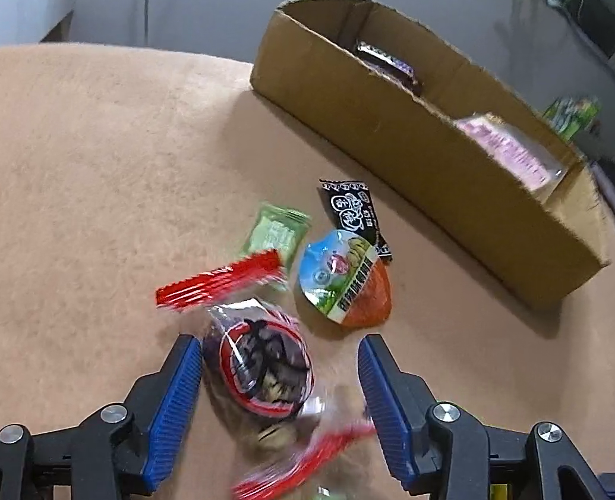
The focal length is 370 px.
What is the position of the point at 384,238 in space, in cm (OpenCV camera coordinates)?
(4.2, -0.6, 19.6)

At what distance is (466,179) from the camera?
18.2 cm

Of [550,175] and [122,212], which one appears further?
[550,175]

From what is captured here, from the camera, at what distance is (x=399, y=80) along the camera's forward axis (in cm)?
28.4

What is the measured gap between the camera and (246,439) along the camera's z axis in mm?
116

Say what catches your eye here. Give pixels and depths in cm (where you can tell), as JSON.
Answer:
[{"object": "green candy", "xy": [276, 231], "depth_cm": 16.8}, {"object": "clear red-trimmed snack bag", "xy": [261, 368]}, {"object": "tan table cloth", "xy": [20, 222], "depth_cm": 12.4}, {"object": "orange jelly cup", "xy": [347, 279], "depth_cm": 15.1}, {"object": "black packet", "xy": [351, 210], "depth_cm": 18.5}, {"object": "pink packet", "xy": [504, 145], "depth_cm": 23.2}]

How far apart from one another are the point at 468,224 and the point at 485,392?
96 millimetres

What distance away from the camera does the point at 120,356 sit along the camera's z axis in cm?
11.5

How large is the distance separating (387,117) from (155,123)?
0.418 feet

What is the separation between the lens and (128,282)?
5.19 inches

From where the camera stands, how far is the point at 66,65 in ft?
0.605

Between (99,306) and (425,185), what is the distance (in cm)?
17.8

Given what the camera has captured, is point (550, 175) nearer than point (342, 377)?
No

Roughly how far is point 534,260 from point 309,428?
160 mm

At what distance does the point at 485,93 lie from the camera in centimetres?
28.6

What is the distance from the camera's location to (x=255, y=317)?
0.109m

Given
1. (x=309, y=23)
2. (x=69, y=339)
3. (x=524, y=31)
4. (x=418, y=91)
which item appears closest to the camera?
(x=69, y=339)

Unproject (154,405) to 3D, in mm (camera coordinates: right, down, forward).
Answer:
(-36, 37, 76)
